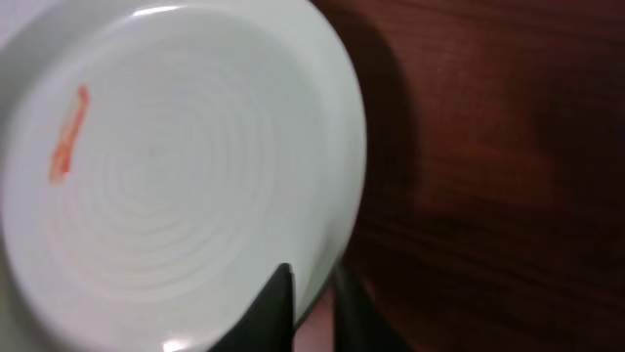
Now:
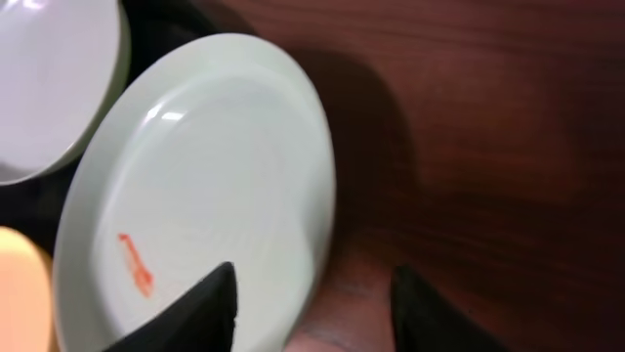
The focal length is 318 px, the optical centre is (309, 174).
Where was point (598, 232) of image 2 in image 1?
out of view
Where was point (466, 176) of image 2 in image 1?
[491, 182]
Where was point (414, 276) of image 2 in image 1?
on the gripper
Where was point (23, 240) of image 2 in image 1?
out of view
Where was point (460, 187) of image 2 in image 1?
[483, 194]
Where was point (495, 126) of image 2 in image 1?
[529, 125]
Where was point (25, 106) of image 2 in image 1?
out of view
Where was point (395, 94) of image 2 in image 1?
[412, 78]
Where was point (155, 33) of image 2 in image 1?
out of view
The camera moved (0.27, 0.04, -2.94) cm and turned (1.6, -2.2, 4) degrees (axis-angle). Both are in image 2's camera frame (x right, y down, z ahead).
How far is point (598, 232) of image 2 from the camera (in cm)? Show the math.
Match in image 1: out of view, so can't triangulate
Depth ≈ 13.7 cm
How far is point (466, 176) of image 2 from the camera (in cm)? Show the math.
Match in image 1: (491, 182)
Lens distortion: small
Corrected for the turn = (491, 182) rotated by (-1.6, 2.2, -4) degrees = (508, 178)
Parallax in x = 508 - 466 = 42 px
Pixels from centre = 508 - 309 = 199 px
Depth = (focal length * move right - pixels from centre * move ahead) / parallax = (318 * 0.27 - 199 * (-2.94)) / 42 = (85.86 - (-585.06)) / 42 = 670.92 / 42 = 16.0 cm
